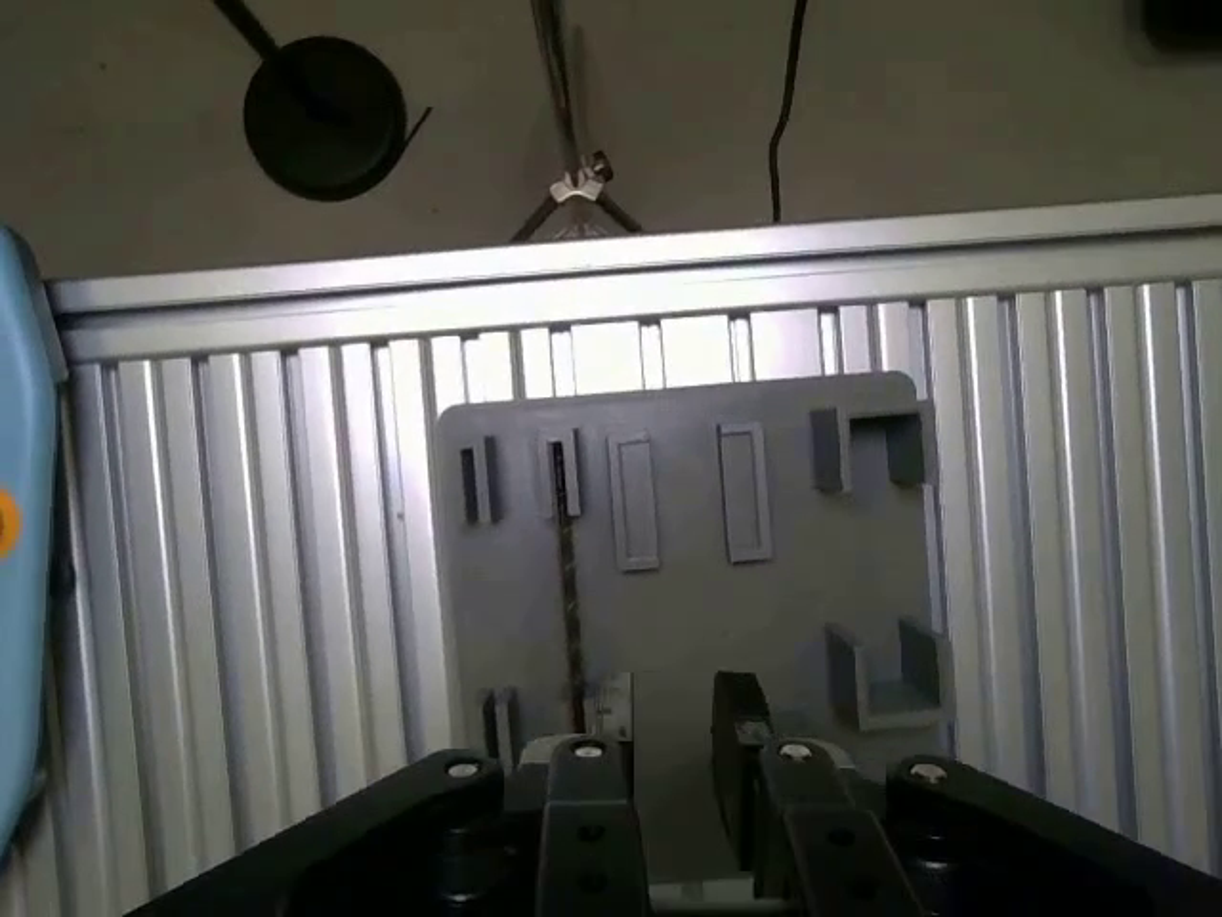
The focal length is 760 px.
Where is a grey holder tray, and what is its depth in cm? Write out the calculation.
Position in the image: (749, 516)
Edges: (678, 391), (717, 874)
Size in the image = sqrt((717 - 678)**2 + (874 - 391)**2) = 485 px
Physical size ~ 21.3 cm
Distance = focal length * physical size / size in the image = 760 * 21.3 / 485 = 33.4 cm
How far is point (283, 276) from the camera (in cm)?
32.6
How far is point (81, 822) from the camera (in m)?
0.331
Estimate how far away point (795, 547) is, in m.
0.325
